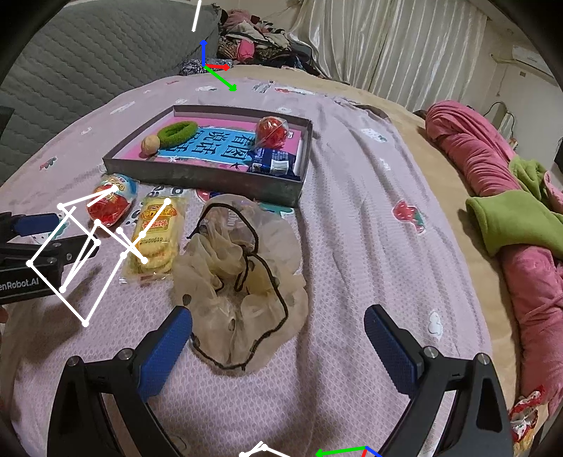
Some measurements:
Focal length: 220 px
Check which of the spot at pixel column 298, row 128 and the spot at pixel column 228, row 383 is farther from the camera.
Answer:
The spot at pixel column 298, row 128.
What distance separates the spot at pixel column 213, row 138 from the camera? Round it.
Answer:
32 cm.
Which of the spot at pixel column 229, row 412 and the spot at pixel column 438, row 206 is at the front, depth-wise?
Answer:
The spot at pixel column 229, row 412.
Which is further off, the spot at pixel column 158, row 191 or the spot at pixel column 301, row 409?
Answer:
The spot at pixel column 158, row 191.
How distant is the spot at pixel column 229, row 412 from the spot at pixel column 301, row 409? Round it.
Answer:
5 cm.
